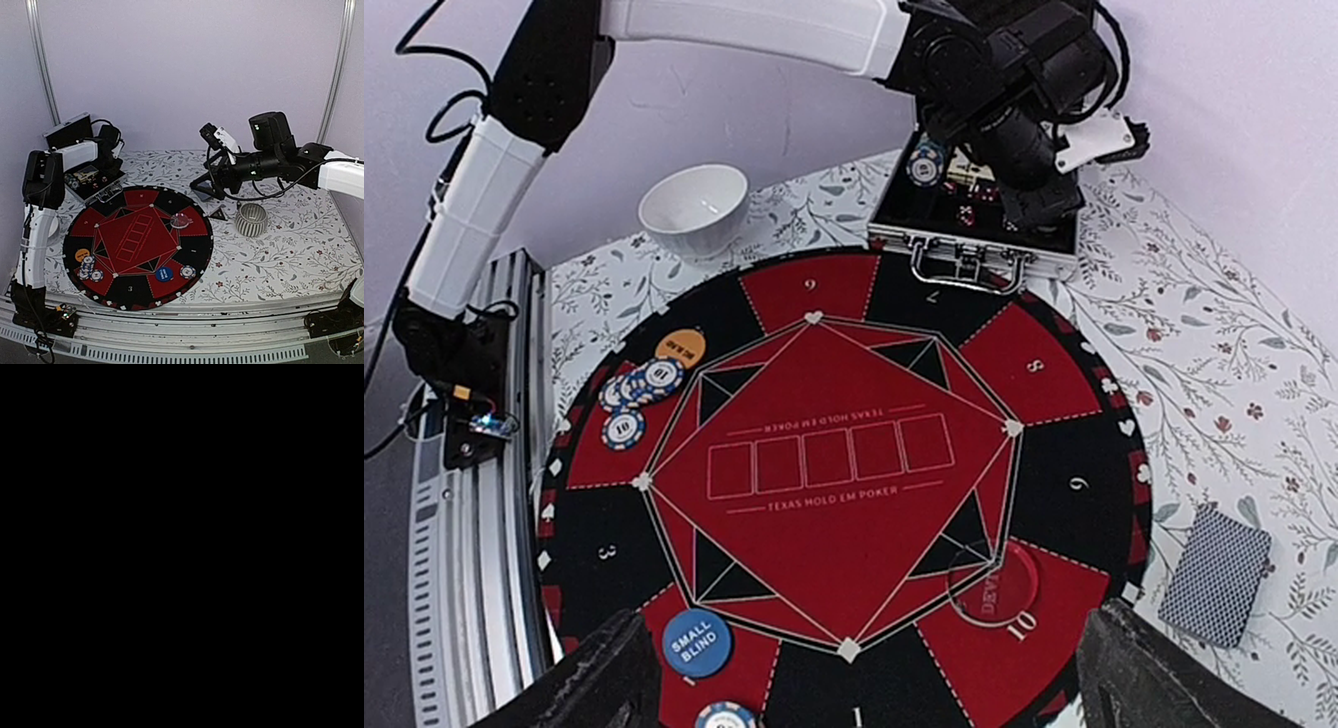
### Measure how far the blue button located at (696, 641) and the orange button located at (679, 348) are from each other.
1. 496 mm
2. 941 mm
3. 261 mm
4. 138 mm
3. 261 mm

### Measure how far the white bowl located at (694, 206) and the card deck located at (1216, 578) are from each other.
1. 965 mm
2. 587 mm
2. 587 mm

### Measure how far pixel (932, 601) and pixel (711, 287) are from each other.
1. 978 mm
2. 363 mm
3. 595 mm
2. 363 mm

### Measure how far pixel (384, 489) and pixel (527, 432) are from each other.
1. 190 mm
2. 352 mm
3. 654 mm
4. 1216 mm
1. 190 mm

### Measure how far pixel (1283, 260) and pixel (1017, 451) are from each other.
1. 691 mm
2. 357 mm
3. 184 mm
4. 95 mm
2. 357 mm

